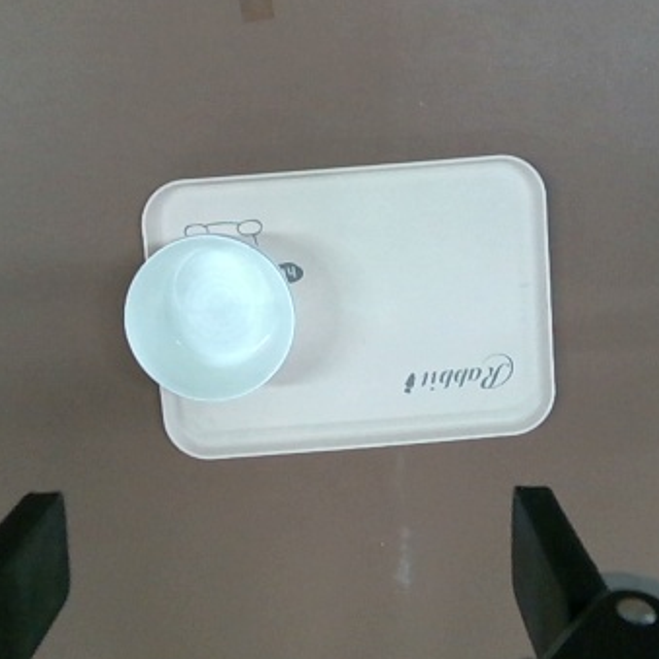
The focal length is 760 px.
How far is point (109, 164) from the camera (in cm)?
57.0
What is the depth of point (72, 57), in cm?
56.1
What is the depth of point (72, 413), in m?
0.593
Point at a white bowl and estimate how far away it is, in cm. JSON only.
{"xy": [207, 312], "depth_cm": 56.9}
